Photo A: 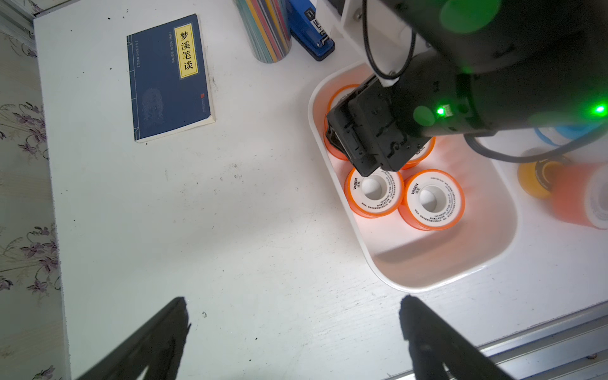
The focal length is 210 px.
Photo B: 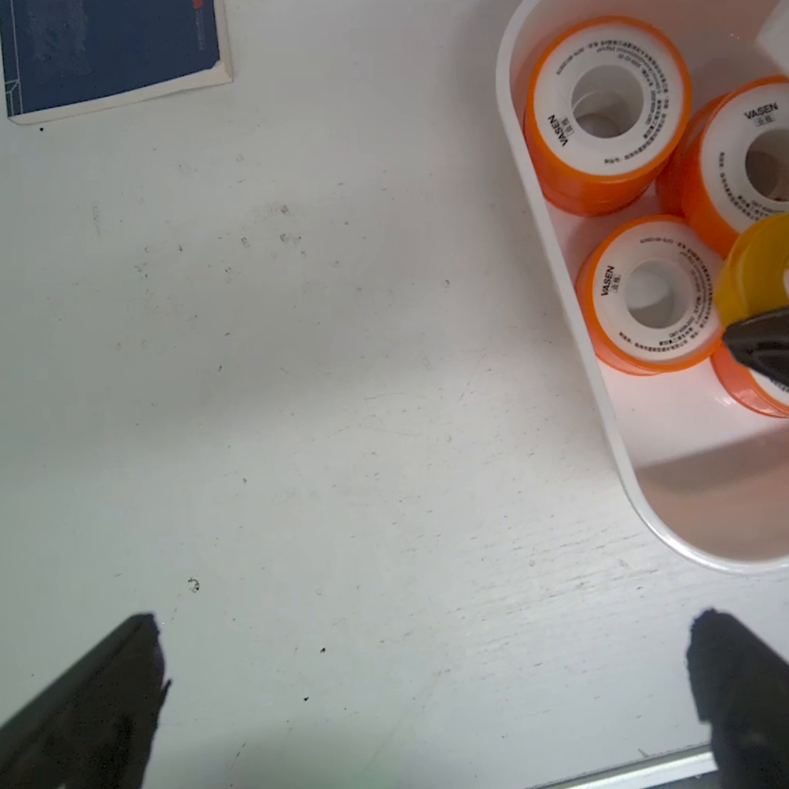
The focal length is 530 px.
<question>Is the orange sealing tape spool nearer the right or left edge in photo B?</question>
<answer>right</answer>
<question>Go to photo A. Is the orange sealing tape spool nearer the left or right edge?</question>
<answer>right</answer>
